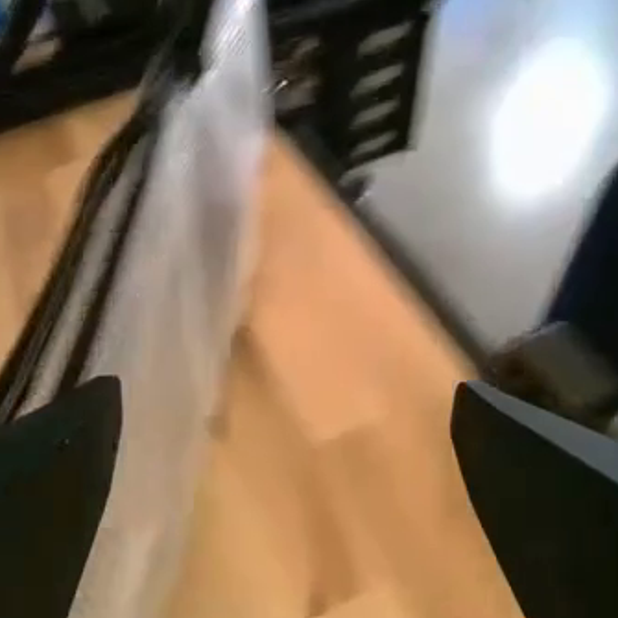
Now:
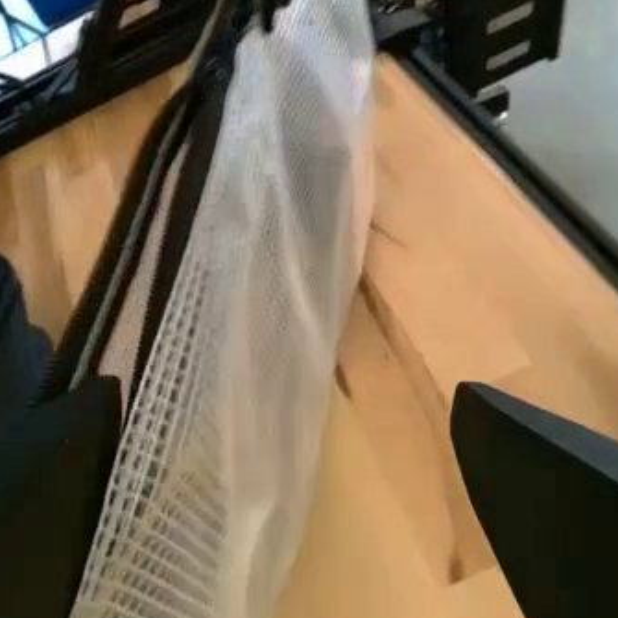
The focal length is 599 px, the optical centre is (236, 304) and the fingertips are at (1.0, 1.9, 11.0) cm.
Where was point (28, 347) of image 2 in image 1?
out of view
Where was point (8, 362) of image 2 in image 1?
out of view
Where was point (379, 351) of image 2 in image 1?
[253, 394]
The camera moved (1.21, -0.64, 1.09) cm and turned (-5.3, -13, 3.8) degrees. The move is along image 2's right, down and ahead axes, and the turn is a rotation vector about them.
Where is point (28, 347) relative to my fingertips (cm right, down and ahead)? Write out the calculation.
Same point in image 1: out of view, so can't triangulate
Depth ≈ 33.3 cm
Right of the camera = (x − centre x) × depth ÷ focal length = (28 − 236) × 33.3 ÷ 599 = -11.6 cm
Down from the camera = (y − centre y) × depth ÷ focal length = (347 − 304) × 33.3 ÷ 599 = 2.4 cm
Offset = (right, down, depth) − fingertips = (-11.6, 2.4, 33.3) − (1.0, 1.9, 11.0) = (-12.6, 0.5, 22.3) cm
Between the fingers? no
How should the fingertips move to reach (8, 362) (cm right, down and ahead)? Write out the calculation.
Same point in image 1: out of view, so can't triangulate
Depth ≈ 32.3 cm
Right of the camera = (x − centre x) × depth ÷ focal length = (8 − 236) × 32.3 ÷ 599 = -12.3 cm
Down from the camera = (y − centre y) × depth ÷ focal length = (362 − 304) × 32.3 ÷ 599 = 3.1 cm
Offset = (right, down, depth) − fingertips = (-12.3, 3.1, 32.3) − (1.0, 1.9, 11.0) = (-13.3, 1.2, 21.3) cm
Between the fingers? no
